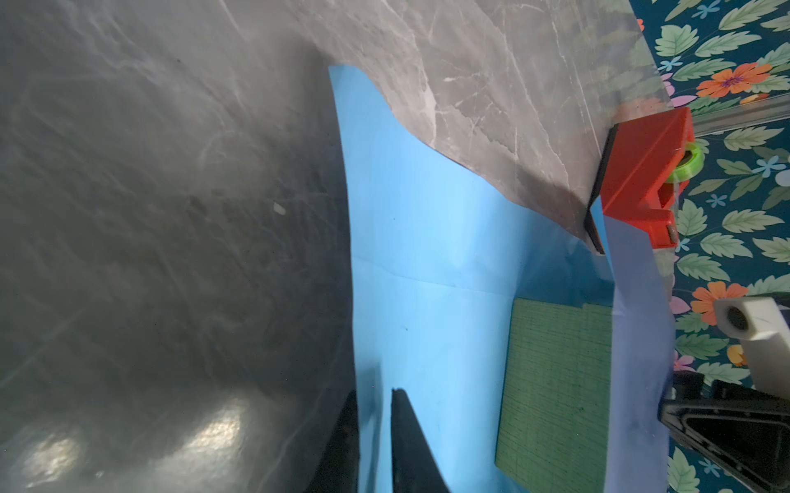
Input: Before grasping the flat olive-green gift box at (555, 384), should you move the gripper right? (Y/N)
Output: Y.
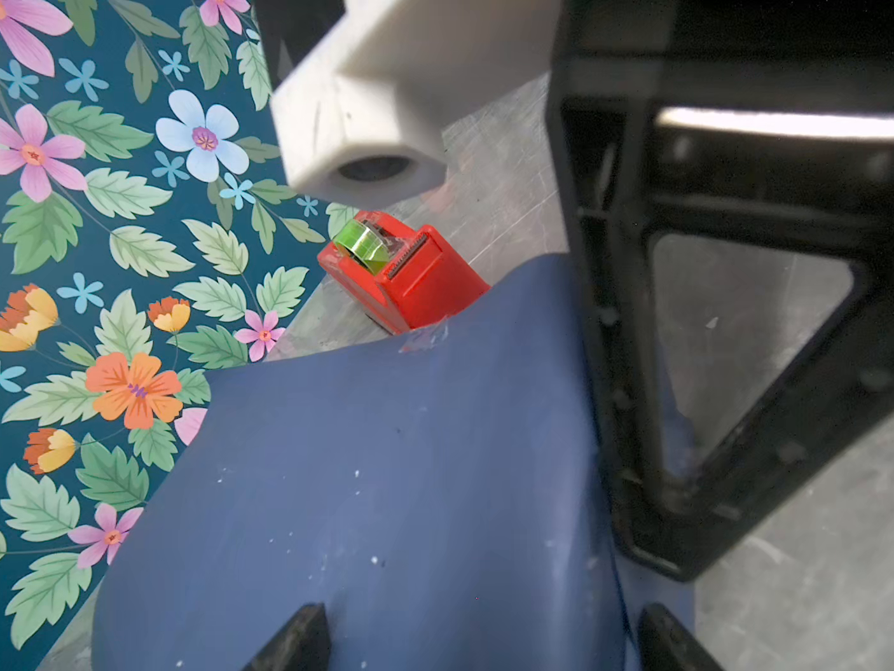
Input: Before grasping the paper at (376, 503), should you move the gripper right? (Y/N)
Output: N.
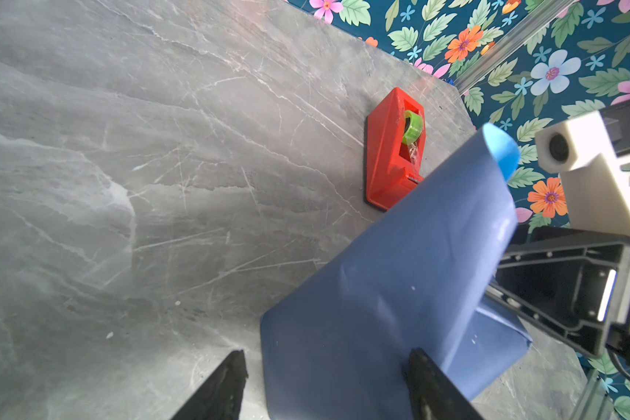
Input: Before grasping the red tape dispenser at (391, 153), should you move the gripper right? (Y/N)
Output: Y.
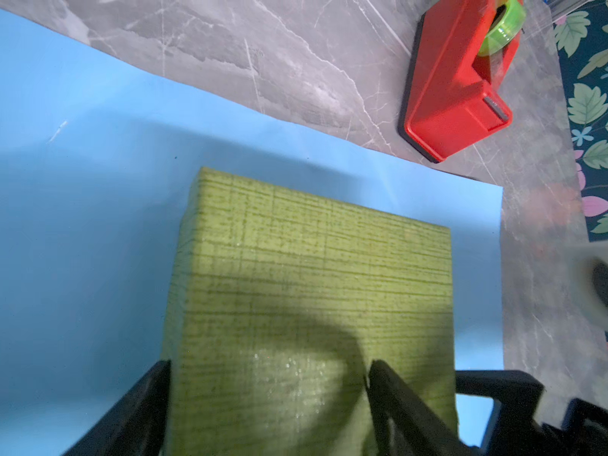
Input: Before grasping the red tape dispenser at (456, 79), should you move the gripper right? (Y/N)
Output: Y.
